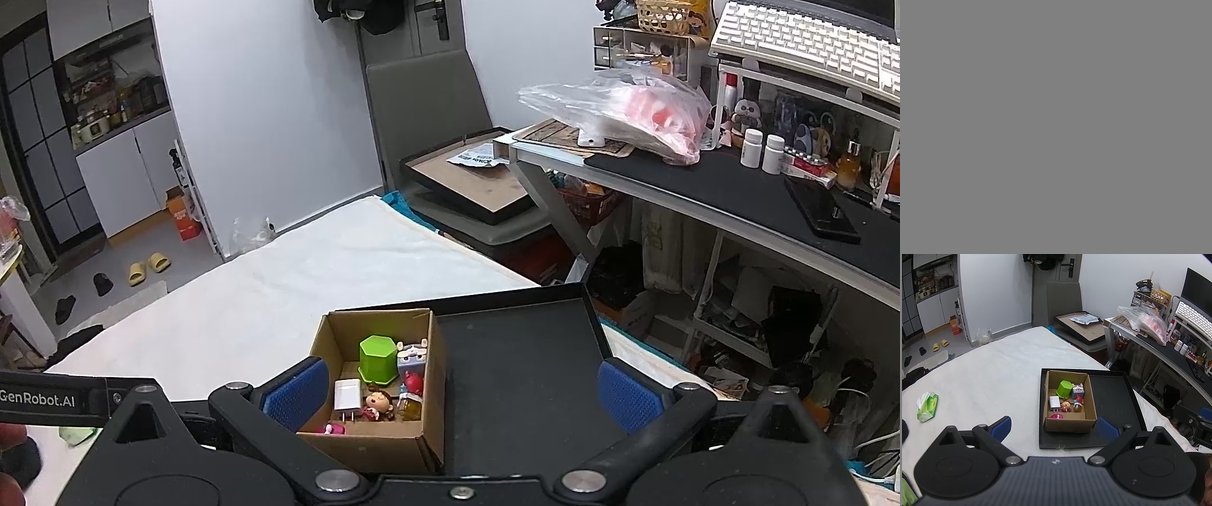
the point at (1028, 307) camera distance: 1.742 m
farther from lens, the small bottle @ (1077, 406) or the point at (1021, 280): the point at (1021, 280)
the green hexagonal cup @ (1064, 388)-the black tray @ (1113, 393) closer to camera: the green hexagonal cup
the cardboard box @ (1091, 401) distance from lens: 0.462 m
